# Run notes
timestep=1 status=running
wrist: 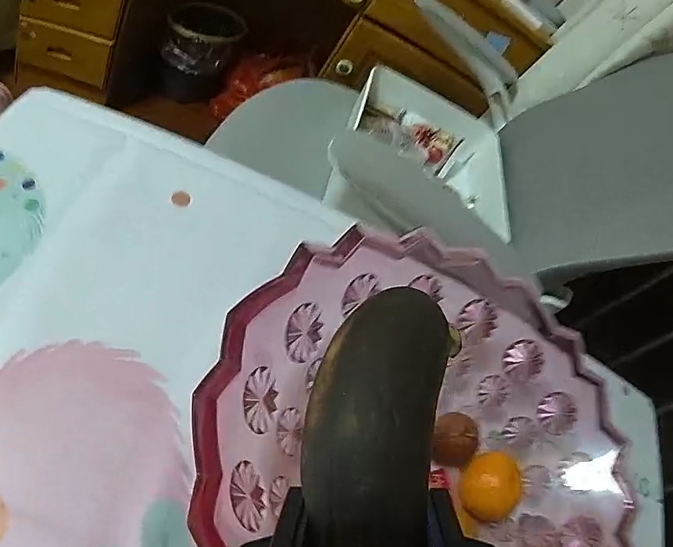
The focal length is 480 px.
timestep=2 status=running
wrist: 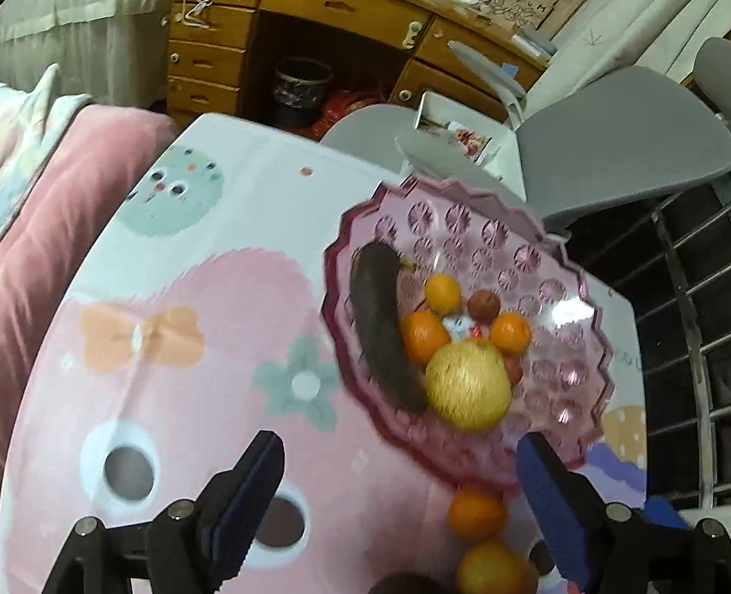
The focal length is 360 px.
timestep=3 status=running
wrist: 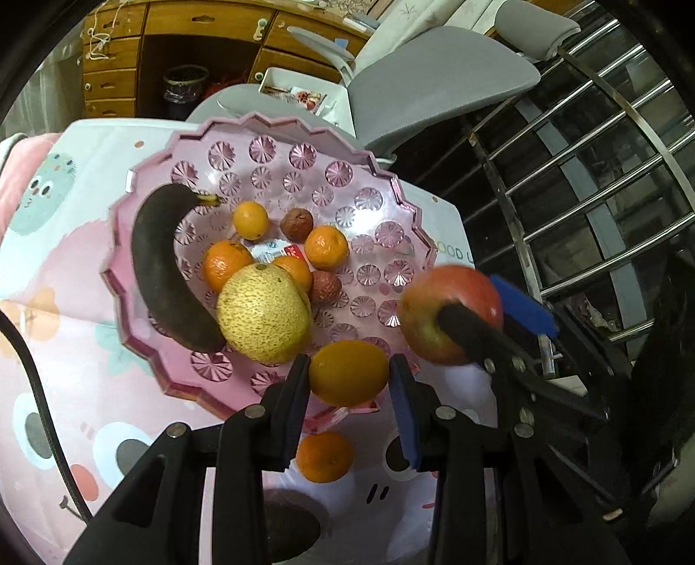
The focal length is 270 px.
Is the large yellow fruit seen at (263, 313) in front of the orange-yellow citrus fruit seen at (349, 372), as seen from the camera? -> No
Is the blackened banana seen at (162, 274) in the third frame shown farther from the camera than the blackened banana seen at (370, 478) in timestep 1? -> Yes
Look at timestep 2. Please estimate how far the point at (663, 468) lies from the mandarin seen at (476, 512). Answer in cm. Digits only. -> 44.3
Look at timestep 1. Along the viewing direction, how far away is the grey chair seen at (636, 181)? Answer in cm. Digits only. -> 49.5
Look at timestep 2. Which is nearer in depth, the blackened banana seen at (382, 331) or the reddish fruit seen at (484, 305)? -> blackened banana
